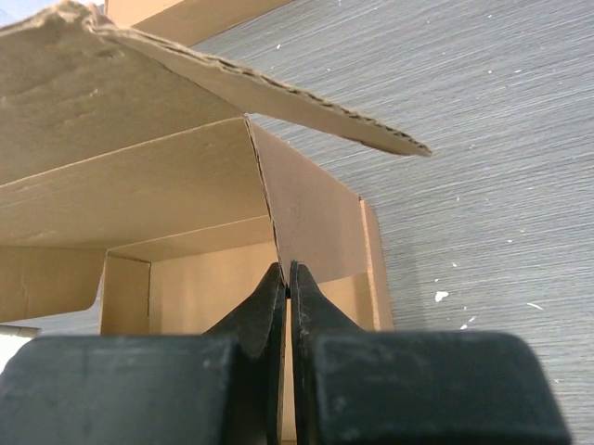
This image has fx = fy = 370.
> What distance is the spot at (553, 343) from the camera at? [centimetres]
25.6 centimetres
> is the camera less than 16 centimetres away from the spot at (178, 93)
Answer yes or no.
Yes
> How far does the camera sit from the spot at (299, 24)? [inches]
16.3 inches
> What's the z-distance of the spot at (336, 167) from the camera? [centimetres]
35.3 centimetres
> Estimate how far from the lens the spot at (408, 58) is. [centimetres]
35.1 centimetres
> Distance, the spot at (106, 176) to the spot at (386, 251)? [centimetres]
22.8 centimetres
